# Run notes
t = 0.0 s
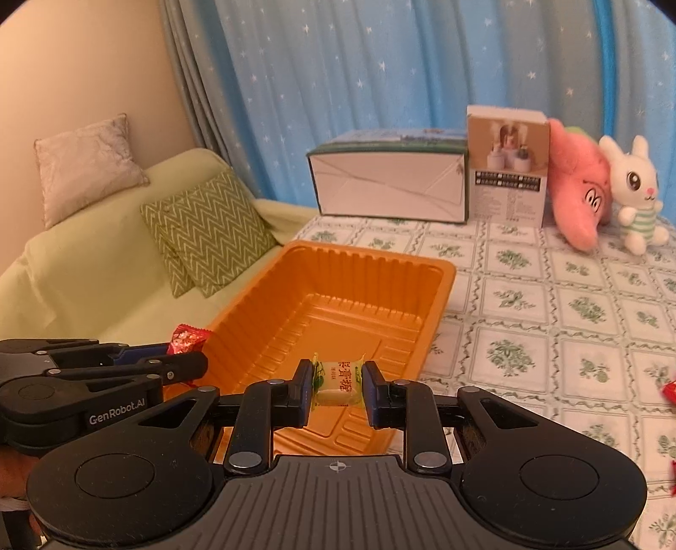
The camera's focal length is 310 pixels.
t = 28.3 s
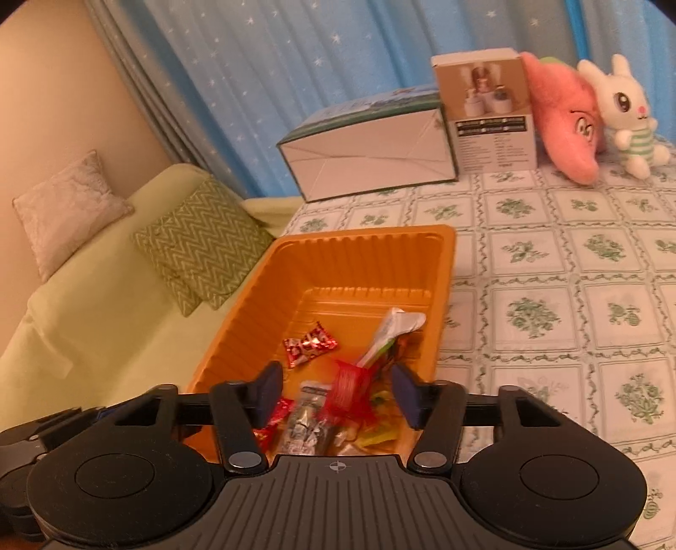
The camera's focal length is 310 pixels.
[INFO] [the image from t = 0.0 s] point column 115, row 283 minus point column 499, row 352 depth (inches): 26.5
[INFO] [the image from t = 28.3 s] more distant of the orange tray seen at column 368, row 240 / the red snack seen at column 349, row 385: orange tray
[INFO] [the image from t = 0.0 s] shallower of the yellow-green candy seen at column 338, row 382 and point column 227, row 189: yellow-green candy seen at column 338, row 382
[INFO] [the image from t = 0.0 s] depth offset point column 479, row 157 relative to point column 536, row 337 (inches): 5.1
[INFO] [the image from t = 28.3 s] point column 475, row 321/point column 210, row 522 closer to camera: point column 210, row 522
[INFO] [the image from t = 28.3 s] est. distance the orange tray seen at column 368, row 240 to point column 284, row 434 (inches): 8.0
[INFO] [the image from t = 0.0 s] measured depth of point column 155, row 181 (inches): 40.5
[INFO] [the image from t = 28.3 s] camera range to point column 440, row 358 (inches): 10.5
